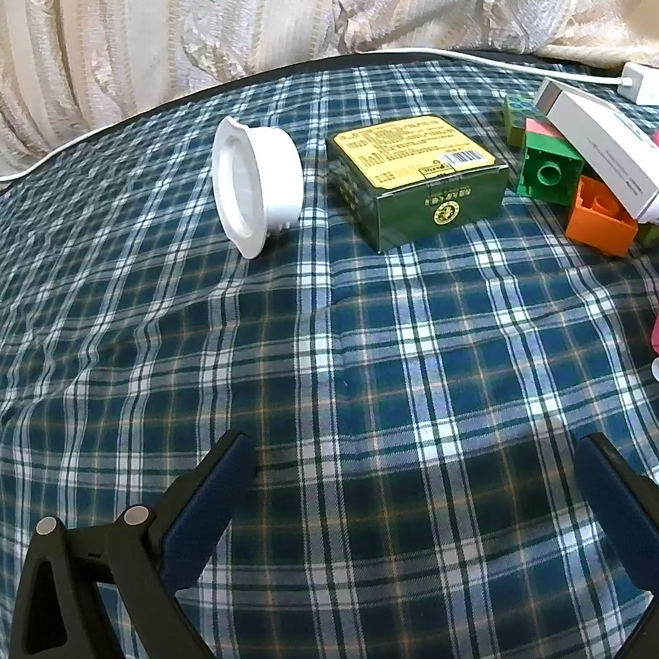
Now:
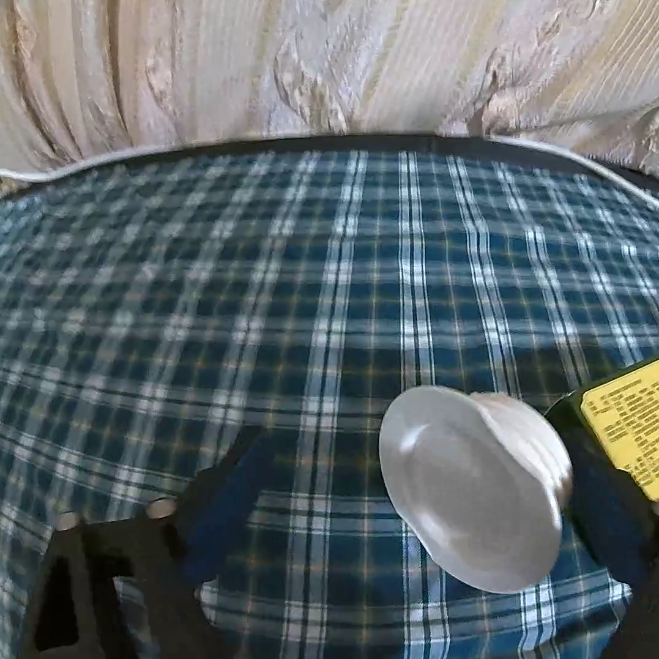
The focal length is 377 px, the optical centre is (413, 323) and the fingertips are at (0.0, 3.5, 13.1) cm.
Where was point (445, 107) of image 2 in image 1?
[310, 39]
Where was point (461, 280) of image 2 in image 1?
[301, 128]
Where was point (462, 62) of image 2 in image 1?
[315, 3]
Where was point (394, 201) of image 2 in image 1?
[267, 103]
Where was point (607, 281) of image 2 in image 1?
[427, 109]
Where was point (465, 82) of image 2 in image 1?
[320, 16]
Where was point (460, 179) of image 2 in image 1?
[321, 81]
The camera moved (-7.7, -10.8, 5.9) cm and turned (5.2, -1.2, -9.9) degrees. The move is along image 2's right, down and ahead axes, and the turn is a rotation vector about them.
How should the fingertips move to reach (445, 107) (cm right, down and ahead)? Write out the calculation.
Match in image 1: (310, 39)
Lens distortion: too large to triangulate
Depth ~ 28.2 cm
Right of the camera ~ 2.7 cm
Down from the camera ~ -18.3 cm
From the fingertips = (right, down, depth) - fingertips = (2.7, -18.3, 28.2) - (0.0, 3.5, 13.1) = (2.7, -21.8, 15.1) cm
Would the fingertips close on that exact spot? no
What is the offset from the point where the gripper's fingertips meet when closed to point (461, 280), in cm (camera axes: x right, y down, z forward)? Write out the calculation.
Match in image 1: (301, 128)
Lens distortion: too large to triangulate
Depth ~ 19.3 cm
Right of the camera = (x - centre x) * depth / focal length = (461 - 413) * 19.3 / 377 = 2.5 cm
Down from the camera = (y - centre y) * depth / focal length = (280 - 323) * 19.3 / 377 = -2.2 cm
From the fingertips = (right, down, depth) - fingertips = (2.5, -2.2, 19.3) - (0.0, 3.5, 13.1) = (2.5, -5.7, 6.2) cm
Would the fingertips close on that exact spot? no
